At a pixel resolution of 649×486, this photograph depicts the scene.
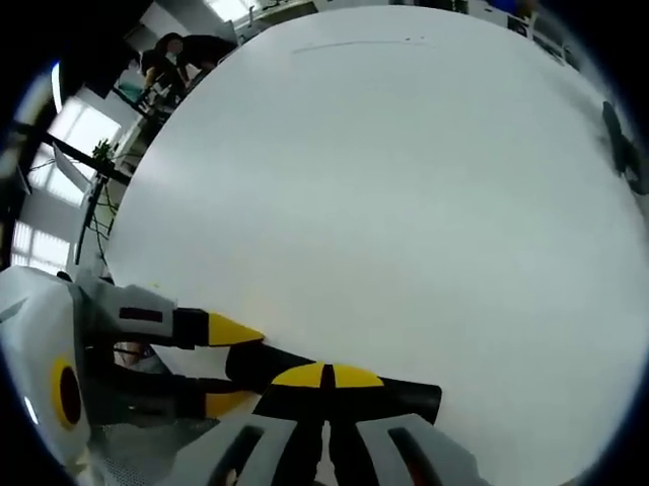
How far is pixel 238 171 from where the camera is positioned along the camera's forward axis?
0.207 metres

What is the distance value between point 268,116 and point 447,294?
0.272m

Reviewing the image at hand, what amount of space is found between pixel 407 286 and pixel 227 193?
195 millimetres

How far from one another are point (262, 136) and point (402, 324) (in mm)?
238

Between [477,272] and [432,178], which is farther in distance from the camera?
[432,178]

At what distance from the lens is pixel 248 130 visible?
0.735ft

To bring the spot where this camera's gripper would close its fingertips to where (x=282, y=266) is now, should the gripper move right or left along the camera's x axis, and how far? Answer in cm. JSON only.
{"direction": "left", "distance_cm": 4.4}

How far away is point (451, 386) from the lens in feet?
0.341

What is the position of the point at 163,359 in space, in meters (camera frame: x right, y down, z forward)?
(-0.202, 0.123, 0.189)

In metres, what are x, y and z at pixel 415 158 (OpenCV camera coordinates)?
(0.072, -0.083, 0.146)

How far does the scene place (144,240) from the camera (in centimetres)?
26.5

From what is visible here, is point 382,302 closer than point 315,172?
Yes

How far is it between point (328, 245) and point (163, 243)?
0.240m

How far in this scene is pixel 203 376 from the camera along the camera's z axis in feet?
0.544

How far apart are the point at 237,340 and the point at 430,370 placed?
0.127m

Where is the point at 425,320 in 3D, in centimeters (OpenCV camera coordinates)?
(6.3, 3.7, 12.1)

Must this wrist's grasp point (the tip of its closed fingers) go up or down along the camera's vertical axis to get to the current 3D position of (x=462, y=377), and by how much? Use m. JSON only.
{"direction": "down", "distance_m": 0.020}

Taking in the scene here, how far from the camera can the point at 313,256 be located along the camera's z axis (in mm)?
155

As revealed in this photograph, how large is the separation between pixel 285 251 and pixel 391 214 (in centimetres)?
8.5

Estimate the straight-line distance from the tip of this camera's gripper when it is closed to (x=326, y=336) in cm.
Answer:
1.7

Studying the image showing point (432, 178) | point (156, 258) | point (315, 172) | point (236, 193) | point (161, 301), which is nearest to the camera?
point (161, 301)

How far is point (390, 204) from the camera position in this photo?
0.477 feet

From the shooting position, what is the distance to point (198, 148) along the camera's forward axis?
10.38 inches

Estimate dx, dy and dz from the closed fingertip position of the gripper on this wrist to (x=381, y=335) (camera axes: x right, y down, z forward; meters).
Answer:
(0.025, -0.008, 0.000)

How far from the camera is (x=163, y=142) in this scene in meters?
0.362

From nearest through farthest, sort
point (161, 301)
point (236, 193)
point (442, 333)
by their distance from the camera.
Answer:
1. point (161, 301)
2. point (442, 333)
3. point (236, 193)

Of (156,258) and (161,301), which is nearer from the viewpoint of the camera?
(161,301)
